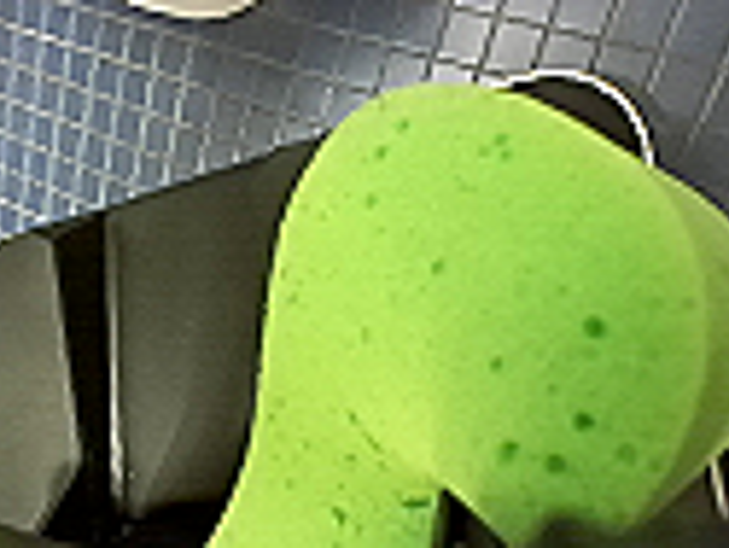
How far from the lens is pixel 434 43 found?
0.553 meters

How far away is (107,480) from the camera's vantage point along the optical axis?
417 mm

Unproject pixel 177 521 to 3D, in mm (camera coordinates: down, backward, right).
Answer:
(189, -396, -142)

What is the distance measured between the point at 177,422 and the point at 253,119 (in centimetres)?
40.3

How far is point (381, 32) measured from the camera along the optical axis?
57.5cm

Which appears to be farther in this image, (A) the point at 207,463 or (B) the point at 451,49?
(B) the point at 451,49

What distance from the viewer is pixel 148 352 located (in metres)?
0.422

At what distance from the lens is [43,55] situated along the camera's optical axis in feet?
2.579

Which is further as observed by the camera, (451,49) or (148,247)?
(451,49)

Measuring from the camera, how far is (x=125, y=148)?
2.450 ft

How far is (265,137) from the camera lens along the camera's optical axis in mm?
654

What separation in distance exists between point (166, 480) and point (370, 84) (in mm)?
452

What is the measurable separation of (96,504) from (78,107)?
0.596 meters

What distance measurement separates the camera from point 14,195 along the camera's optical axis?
0.853m

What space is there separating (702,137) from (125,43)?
71.9 centimetres

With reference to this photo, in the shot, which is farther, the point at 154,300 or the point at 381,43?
the point at 381,43

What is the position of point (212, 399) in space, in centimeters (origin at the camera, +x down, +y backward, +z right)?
(9.4, -38.7, -11.2)

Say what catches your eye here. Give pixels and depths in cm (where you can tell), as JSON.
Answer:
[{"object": "sponge", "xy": [510, 323]}, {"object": "dark blue tiled floor", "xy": [102, 119], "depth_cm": 75.7}]
